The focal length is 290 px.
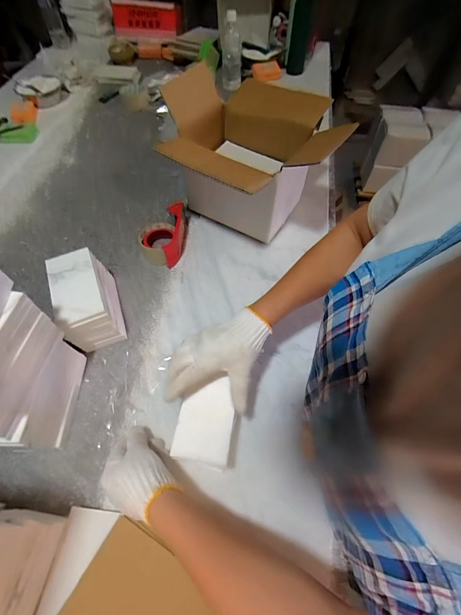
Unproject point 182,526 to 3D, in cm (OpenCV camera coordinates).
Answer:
(-4.7, 21.2, 28.6)

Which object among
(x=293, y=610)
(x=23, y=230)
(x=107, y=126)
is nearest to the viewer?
(x=293, y=610)

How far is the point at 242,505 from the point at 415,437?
12.57 inches

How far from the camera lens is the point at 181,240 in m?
0.692

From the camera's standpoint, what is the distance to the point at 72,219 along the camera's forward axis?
0.744m

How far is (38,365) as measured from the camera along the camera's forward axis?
40.7 cm

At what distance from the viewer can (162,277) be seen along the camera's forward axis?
0.632 metres

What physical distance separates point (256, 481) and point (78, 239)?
0.643 meters

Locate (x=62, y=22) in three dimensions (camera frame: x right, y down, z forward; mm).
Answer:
(-756, -1285, 1326)

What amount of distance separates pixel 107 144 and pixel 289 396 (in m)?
0.951

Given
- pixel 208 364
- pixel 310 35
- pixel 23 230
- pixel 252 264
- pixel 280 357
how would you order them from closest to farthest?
pixel 208 364 < pixel 280 357 < pixel 252 264 < pixel 23 230 < pixel 310 35

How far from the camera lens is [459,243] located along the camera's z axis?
19.0 cm

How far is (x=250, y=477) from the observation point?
0.419 metres

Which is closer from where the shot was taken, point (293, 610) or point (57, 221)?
point (293, 610)

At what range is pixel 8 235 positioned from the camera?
2.355 feet

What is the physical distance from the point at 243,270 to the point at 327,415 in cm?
44.7

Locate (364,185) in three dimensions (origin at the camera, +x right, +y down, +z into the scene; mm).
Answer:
(900, -817, 1977)

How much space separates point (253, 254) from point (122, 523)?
0.521 m

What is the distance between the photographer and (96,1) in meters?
1.527

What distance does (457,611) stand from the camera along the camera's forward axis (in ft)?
0.450

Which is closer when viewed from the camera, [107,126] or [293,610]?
[293,610]

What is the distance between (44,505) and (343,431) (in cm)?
44.8

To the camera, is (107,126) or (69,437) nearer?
(69,437)
